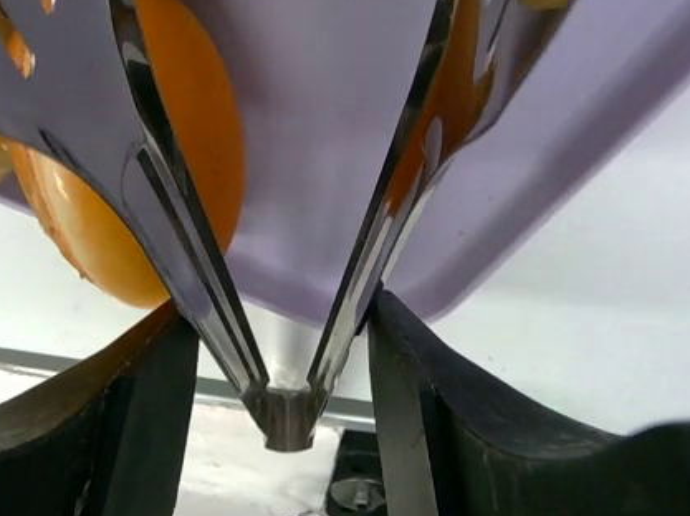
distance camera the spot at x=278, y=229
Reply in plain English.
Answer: It's roughly 0.202 metres from the lens.
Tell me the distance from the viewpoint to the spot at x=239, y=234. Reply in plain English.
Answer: That's 0.204 metres.
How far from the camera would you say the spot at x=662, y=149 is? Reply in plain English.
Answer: Approximately 0.175 metres.
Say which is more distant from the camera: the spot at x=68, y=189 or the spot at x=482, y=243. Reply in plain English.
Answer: The spot at x=482, y=243 is further.
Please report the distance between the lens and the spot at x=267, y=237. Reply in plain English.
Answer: Estimated at 0.205 metres.
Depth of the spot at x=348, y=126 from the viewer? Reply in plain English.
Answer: Estimated at 0.173 metres.
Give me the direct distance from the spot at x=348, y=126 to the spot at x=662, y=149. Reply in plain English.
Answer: Looks like 0.083 metres.
